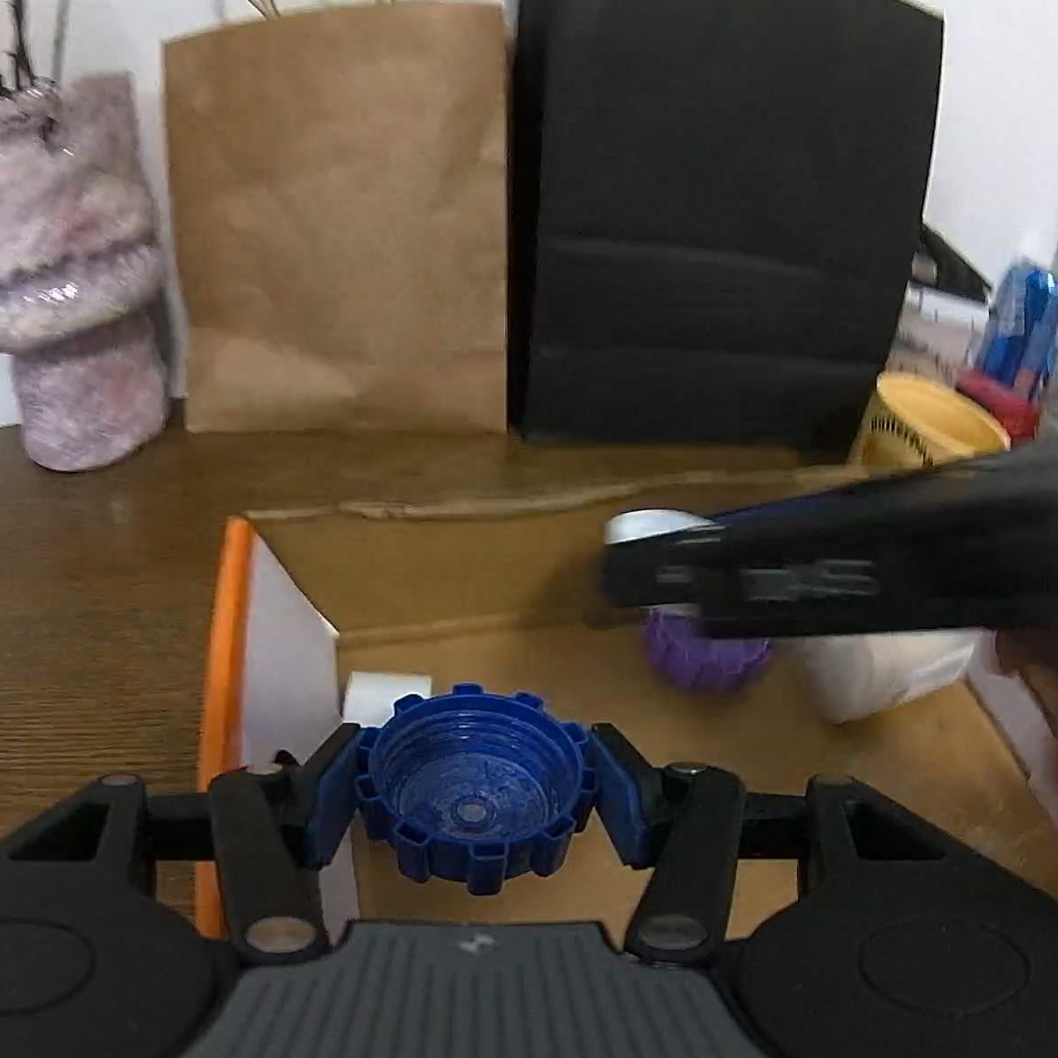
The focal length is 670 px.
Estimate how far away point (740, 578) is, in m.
0.112
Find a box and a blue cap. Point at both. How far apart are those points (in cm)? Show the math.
Box: at (484, 590), depth: about 26.5 cm
Blue cap: at (480, 788), depth: about 13.9 cm
Gap across the image: about 4.0 cm
Depth gap = 26.5 - 13.9 = 12.6 cm
Straight-line distance = sqrt(gap across the image^2 + depth gap^2) = sqrt(4.0^2 + 12.6^2) = 13.2 cm
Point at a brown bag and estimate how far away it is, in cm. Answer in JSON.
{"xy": [336, 142], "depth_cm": 30.7}
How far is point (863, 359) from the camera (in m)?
0.375
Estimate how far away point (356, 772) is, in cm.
13.1
